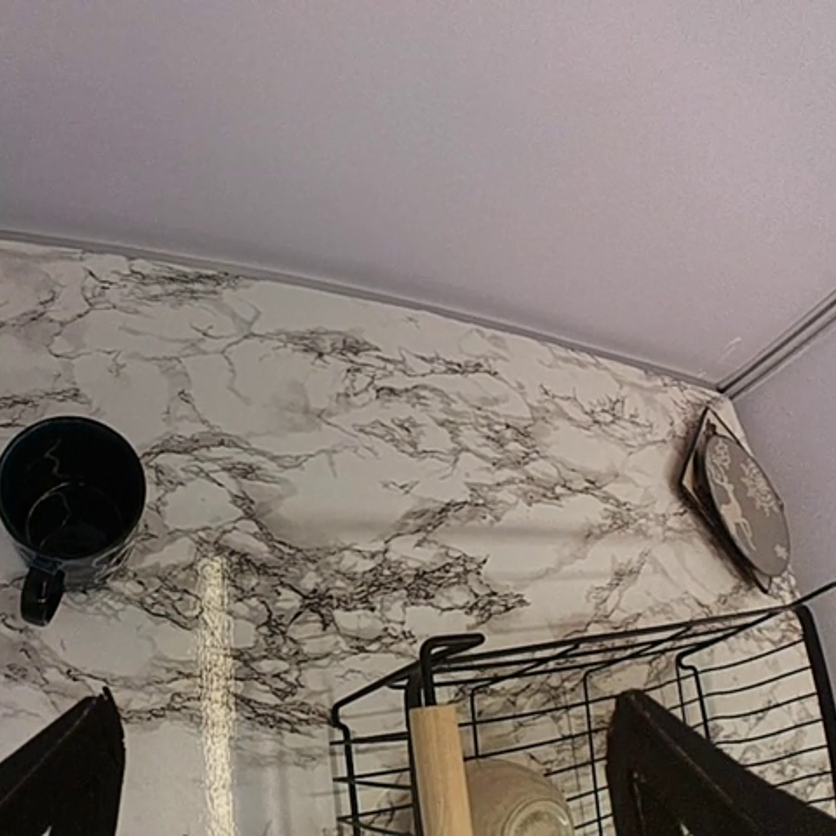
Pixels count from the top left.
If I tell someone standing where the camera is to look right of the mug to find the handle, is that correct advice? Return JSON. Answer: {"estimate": "yes"}
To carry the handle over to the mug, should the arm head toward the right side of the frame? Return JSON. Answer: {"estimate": "no"}
